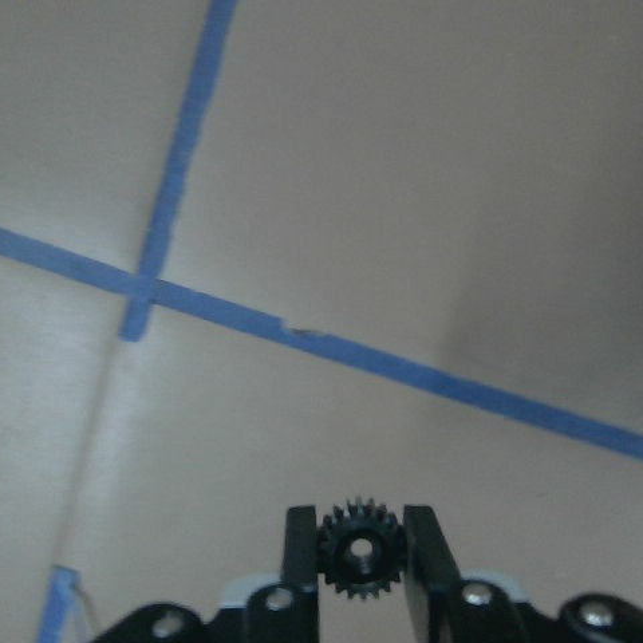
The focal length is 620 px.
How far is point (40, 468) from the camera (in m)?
0.251
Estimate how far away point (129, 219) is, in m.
0.236
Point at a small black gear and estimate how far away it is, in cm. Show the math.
Pixel: (359, 539)
Opposite edges: (361, 500), (361, 596)
Span in pixels = 596 - 500 = 96 px
Physical span ≈ 2.3 cm
Depth = focal length * physical span / span in pixels = 620 * 2.3 / 96 = 14.9 cm
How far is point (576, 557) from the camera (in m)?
0.254
